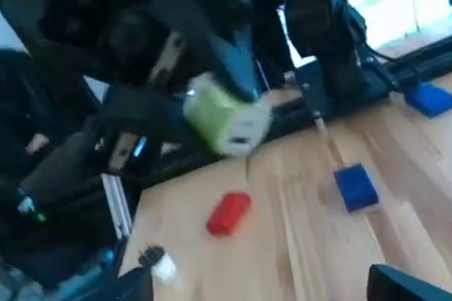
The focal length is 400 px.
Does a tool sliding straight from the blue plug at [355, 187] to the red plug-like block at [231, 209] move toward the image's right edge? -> no
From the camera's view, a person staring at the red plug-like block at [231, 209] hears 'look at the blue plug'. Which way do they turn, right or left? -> right
